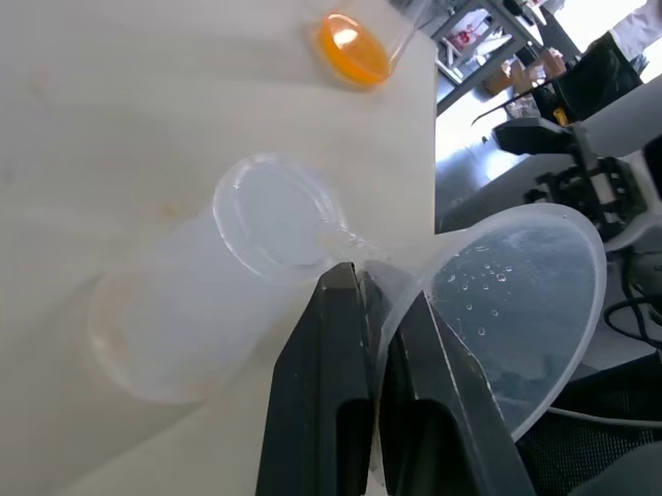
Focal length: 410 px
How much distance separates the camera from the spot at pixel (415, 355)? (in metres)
0.063 m.

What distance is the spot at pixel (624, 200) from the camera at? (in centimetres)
27.7 cm.

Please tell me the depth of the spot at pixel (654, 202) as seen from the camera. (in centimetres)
27.1 cm.

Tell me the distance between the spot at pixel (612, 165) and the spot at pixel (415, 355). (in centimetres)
29.6 cm.

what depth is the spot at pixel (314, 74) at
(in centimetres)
37.4 cm.

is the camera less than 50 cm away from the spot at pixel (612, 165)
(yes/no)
Yes.

